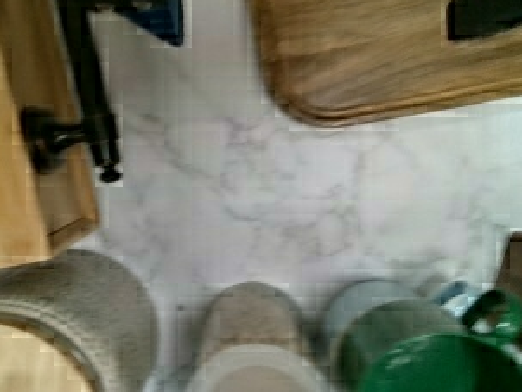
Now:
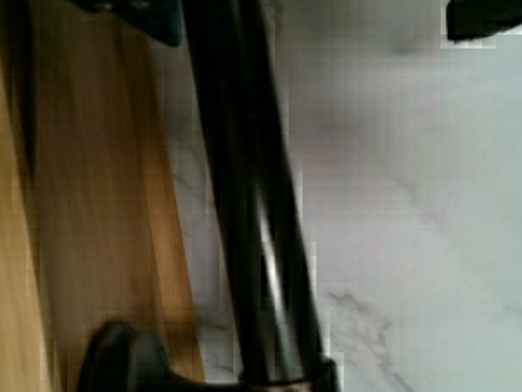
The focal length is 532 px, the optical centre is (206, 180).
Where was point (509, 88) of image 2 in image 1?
[216, 16]
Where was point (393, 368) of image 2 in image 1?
[169, 145]
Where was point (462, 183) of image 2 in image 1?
[198, 60]
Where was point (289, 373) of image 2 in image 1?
[97, 114]
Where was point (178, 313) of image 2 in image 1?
[70, 122]
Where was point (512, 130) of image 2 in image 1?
[218, 35]
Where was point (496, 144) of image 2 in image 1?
[212, 41]
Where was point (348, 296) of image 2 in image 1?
[150, 114]
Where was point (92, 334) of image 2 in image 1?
[27, 107]
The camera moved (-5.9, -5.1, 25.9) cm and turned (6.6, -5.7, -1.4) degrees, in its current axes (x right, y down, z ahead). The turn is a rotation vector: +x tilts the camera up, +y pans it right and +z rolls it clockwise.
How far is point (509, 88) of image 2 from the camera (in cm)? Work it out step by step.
Same point in image 1: (216, 16)
Lens distortion: small
Corrected for the turn = (216, 16) rotated by (-6.6, 5.7, 1.4) degrees = (271, 81)
Parallax in x = 271 - 509 = -238 px
Pixels from centre = 271 - 206 = 65 px
Depth = (focal length * move right - pixels from centre * move ahead) / parallax = (532 * (-5.9) - 65 * 25.9) / (-238) = (-3138.8 - 1683.5) / (-238) = -4822.3 / (-238) = 20.3 cm
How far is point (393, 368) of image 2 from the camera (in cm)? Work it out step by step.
Same point in image 1: (169, 145)
Lens distortion: small
Corrected for the turn = (169, 145) rotated by (-6.6, 5.7, 1.4) degrees = (222, 206)
Parallax in x = 222 - 393 = -171 px
Pixels from centre = 222 - 206 = 16 px
Depth = (focal length * move right - pixels from centre * move ahead) / parallax = (532 * (-5.9) - 16 * 25.9) / (-171) = (-3138.8 - 414.4) / (-171) = -3553.2 / (-171) = 20.8 cm
